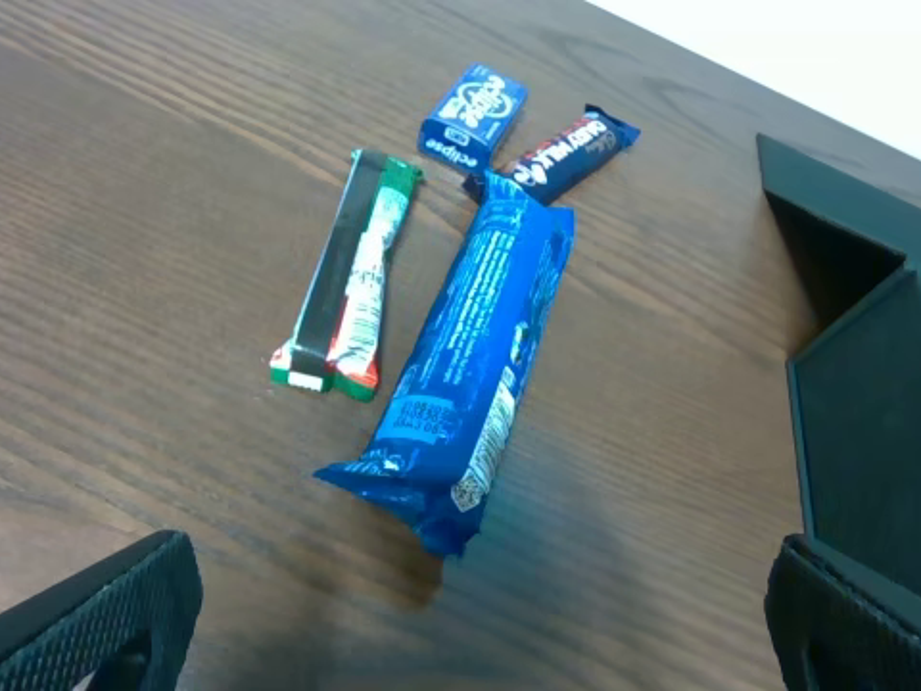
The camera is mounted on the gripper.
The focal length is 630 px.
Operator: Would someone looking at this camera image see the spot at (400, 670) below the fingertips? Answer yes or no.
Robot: Yes
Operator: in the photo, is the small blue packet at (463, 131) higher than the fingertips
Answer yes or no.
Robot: Yes
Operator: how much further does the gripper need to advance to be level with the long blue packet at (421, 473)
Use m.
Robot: 0.081 meters
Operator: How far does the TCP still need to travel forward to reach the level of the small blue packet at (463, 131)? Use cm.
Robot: 27.2 centimeters
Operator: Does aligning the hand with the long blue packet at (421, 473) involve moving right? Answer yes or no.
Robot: No
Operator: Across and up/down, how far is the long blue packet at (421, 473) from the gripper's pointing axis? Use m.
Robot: Left: 0.017 meters / down: 0.044 meters
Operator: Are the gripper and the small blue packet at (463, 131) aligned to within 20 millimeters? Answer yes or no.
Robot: No
